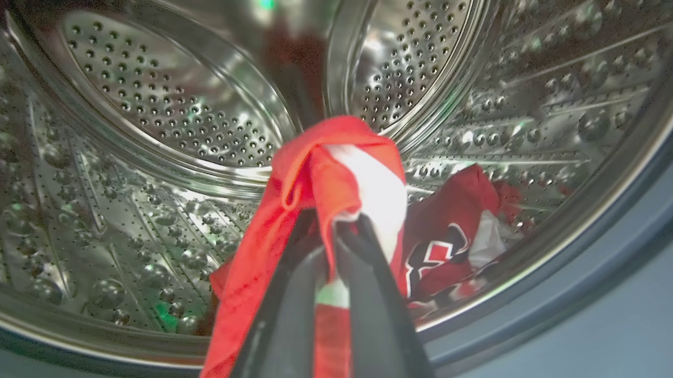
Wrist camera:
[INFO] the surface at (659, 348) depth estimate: 13.6 centimetres
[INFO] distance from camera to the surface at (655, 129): 17.2 centimetres
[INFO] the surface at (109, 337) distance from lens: 15.8 centimetres
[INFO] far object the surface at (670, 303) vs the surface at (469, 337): the surface at (469, 337)
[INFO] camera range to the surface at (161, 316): 19.2 centimetres
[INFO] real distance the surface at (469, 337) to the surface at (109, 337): 20.2 centimetres
